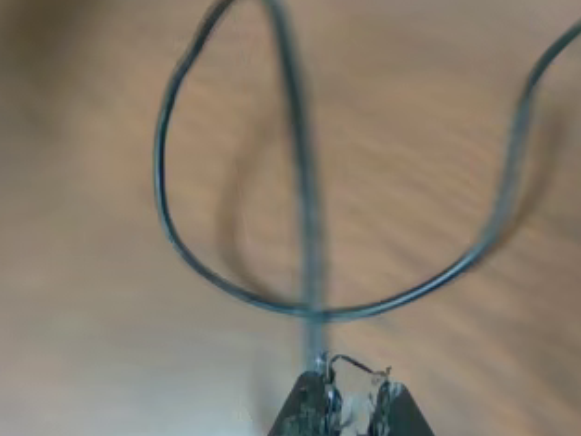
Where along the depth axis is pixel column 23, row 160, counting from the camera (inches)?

13.3 inches

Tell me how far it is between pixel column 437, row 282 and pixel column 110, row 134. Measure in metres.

0.188 metres

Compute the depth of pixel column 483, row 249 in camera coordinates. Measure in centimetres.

25.1 centimetres

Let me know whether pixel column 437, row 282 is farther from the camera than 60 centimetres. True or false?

false

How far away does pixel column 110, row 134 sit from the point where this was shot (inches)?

12.9 inches

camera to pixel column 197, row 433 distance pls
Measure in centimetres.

26.0 centimetres

